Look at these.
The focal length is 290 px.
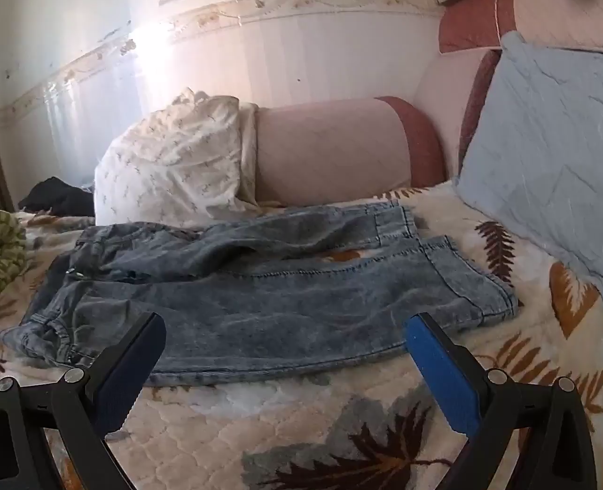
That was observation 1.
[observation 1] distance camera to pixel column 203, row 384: 22.8 cm.
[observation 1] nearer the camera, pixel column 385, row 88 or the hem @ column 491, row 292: The hem @ column 491, row 292.
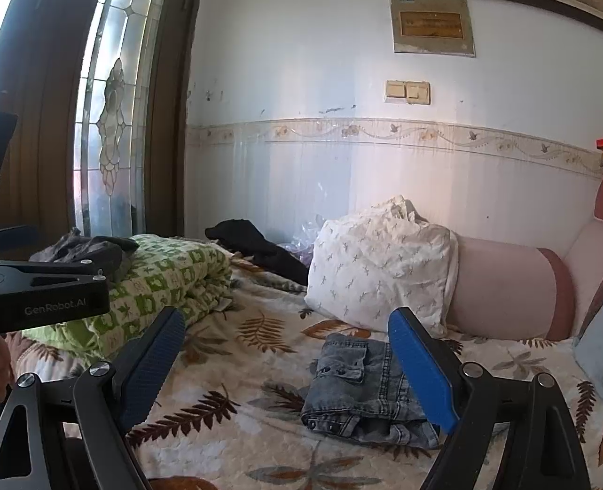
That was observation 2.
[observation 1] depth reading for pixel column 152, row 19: 62.8 cm.
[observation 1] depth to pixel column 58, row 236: 53.0 cm.
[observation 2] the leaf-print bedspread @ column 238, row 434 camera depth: 34.0 cm.
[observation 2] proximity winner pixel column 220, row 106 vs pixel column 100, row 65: Pixel column 100, row 65.
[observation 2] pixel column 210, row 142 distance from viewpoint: 130.7 cm.
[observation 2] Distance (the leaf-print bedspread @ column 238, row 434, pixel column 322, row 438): 12.0 cm.
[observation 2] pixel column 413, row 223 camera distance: 75.3 cm.
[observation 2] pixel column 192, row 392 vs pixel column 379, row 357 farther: Pixel column 379, row 357.
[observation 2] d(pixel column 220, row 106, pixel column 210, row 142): 18.6 cm.
